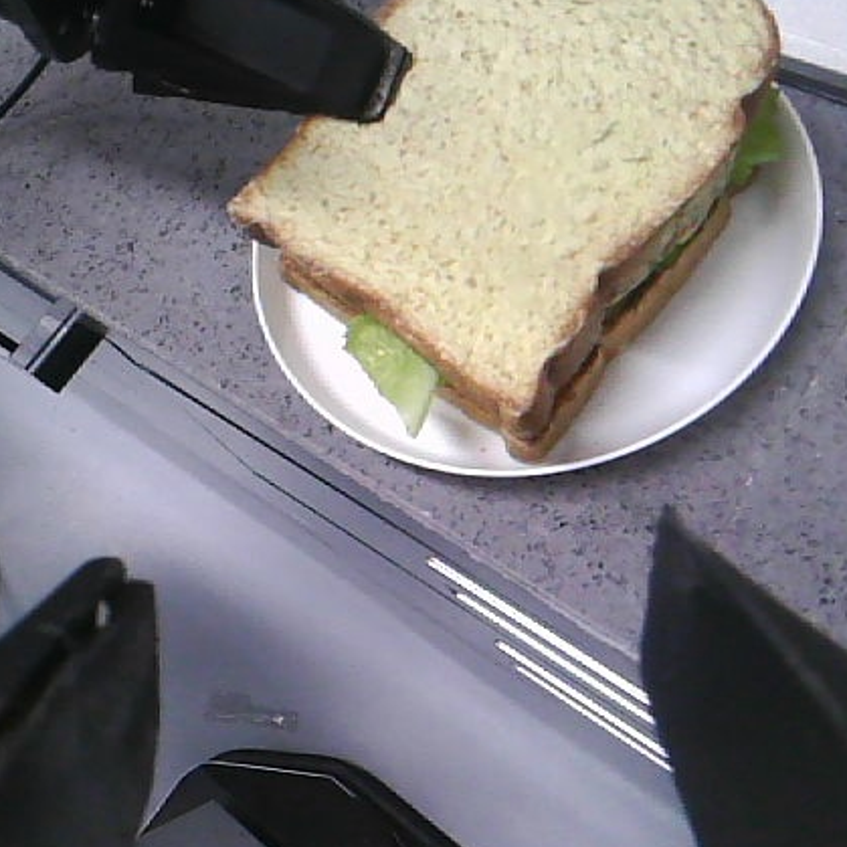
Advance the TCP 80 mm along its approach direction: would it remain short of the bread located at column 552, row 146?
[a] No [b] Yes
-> [b]
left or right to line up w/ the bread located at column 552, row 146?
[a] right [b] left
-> [a]
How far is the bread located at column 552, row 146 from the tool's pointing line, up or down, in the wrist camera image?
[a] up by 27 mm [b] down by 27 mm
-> [a]
